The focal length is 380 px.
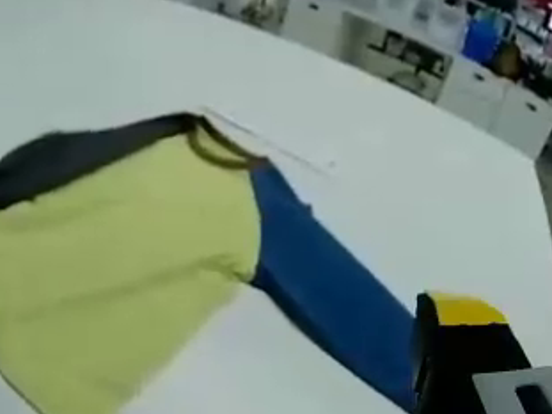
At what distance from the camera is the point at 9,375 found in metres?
0.229

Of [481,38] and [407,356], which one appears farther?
[481,38]

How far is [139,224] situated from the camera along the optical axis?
400 mm

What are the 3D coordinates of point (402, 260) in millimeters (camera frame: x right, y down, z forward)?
(169, 75, 482)

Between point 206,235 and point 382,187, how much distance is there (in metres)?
0.318

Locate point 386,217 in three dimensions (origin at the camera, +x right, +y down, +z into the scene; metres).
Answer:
(0.163, 0.020, 0.542)

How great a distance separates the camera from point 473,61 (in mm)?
2013

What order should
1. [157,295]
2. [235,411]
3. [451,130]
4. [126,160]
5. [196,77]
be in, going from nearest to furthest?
[235,411]
[157,295]
[126,160]
[196,77]
[451,130]

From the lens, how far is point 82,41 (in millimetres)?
754

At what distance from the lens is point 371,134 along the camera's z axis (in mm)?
744

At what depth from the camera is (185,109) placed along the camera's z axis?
628 millimetres

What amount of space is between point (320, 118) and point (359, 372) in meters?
0.524

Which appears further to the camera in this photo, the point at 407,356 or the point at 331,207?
the point at 331,207

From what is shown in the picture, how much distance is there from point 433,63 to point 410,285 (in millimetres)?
4578

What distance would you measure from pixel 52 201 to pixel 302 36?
7.680ft

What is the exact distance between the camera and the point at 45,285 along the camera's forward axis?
0.998 feet

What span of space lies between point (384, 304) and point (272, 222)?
16.9cm

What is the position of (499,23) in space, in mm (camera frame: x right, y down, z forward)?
(3460, -2392, 4358)

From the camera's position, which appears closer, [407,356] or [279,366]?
[279,366]

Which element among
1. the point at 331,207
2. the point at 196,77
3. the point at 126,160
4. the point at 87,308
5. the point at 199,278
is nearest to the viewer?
the point at 87,308

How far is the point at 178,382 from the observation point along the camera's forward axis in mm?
286

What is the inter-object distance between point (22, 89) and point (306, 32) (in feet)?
7.111

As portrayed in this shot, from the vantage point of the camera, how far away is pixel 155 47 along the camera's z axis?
82.5 cm
